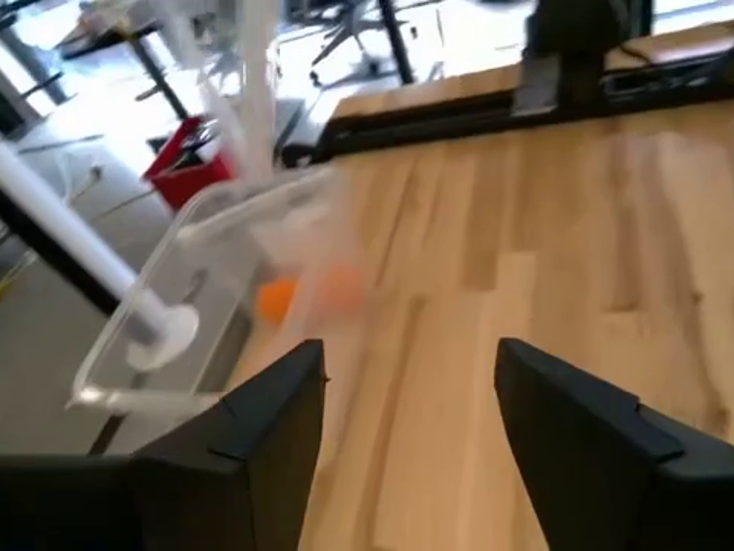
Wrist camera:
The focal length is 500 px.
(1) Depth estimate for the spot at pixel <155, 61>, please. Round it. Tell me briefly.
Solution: 2.6 m from the camera.
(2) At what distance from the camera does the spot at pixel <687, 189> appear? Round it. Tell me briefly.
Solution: Roughly 0.5 m.
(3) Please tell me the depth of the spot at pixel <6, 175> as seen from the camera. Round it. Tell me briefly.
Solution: 1.3 m.
